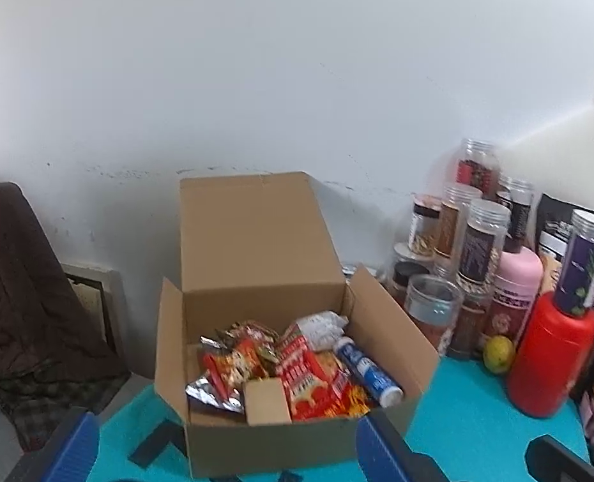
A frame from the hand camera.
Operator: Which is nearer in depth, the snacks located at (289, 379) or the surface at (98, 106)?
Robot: the snacks located at (289, 379)
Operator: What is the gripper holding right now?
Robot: Nothing.
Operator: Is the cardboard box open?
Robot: Yes, it's open.
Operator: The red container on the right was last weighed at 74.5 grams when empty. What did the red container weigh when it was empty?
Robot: It weighed 74.5 grams when empty.
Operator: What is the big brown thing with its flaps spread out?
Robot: A cardboard box.
